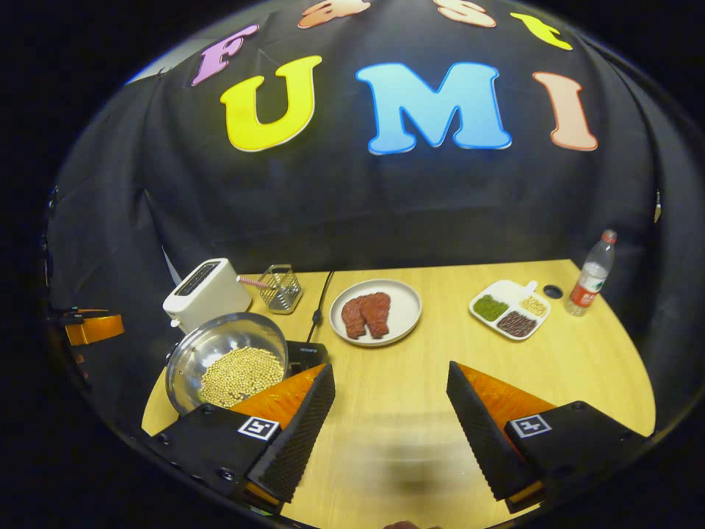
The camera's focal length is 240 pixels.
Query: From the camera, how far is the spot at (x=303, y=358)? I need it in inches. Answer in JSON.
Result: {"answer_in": 15}
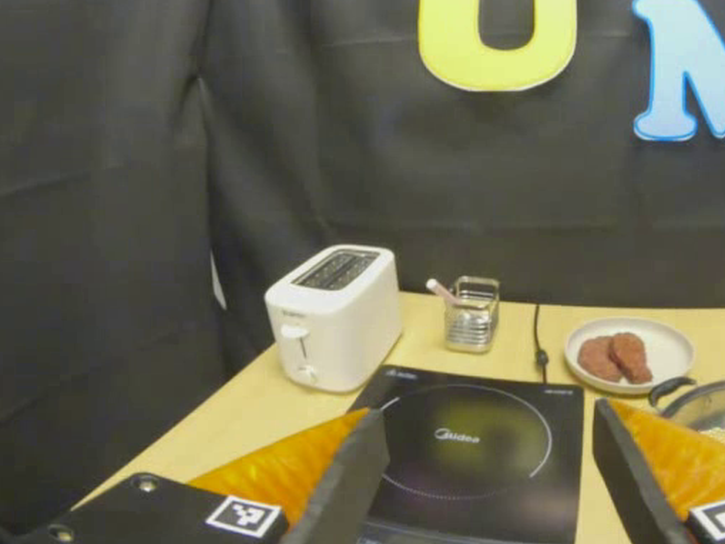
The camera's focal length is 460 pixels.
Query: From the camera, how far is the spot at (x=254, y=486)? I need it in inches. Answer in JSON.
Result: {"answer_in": 4}
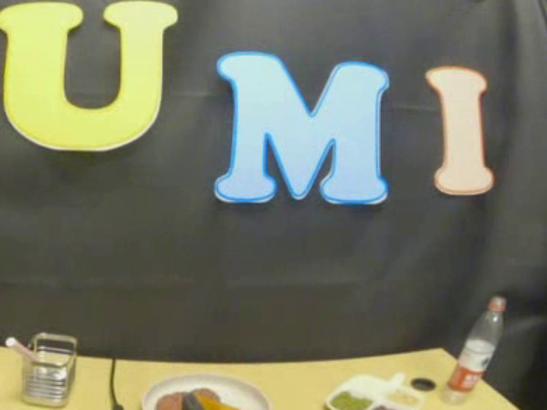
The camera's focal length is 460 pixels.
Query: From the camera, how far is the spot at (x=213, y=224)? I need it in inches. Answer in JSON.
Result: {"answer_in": 34}
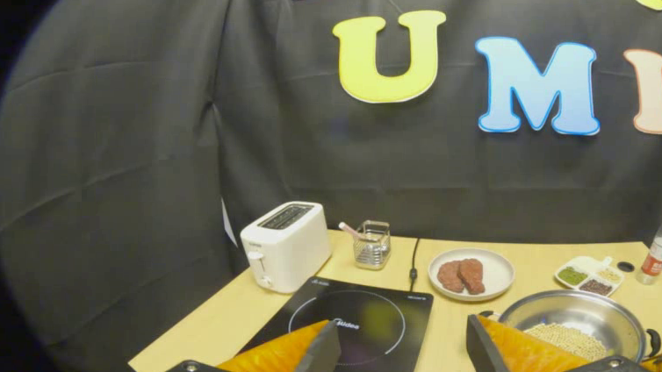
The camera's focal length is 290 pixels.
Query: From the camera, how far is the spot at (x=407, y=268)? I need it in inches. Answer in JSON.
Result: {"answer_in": 27}
